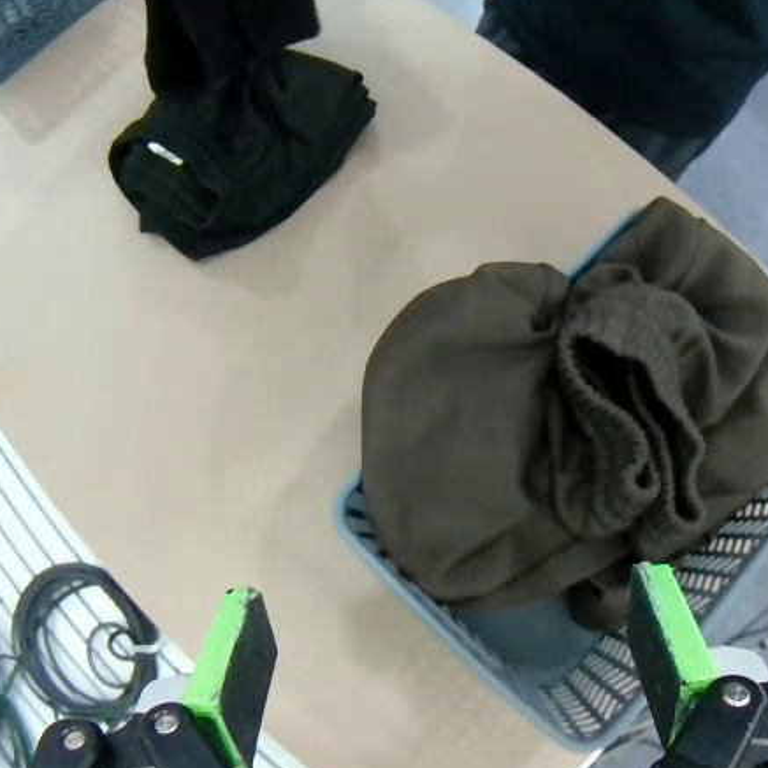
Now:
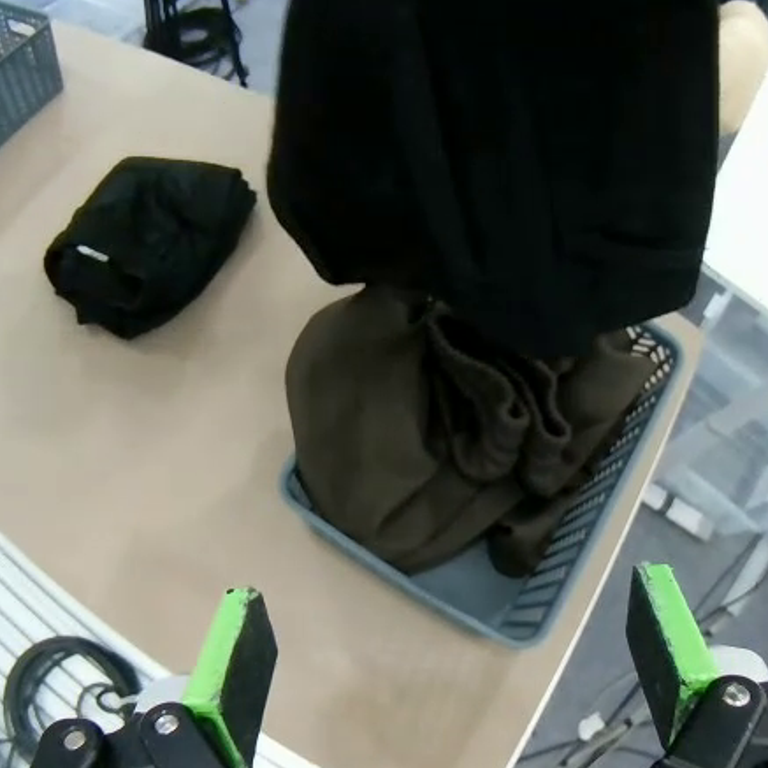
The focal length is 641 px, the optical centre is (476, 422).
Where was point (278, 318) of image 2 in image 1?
[377, 263]
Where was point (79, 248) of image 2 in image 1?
[150, 145]
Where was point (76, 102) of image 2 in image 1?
out of view
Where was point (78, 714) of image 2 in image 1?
[88, 648]
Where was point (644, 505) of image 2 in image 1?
hidden
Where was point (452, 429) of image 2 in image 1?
[561, 467]
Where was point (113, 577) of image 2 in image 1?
[138, 536]
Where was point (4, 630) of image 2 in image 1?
[25, 544]
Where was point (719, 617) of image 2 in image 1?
out of view
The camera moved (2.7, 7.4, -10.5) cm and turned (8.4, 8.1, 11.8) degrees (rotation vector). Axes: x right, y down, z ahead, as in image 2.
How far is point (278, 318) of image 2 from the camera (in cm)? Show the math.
Match in image 1: (377, 263)
Lens distortion: too large to triangulate
Estimated depth ≈ 61.9 cm
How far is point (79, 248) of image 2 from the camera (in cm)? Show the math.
Match in image 1: (150, 145)
Lens distortion: too large to triangulate
Estimated depth ≈ 53.5 cm
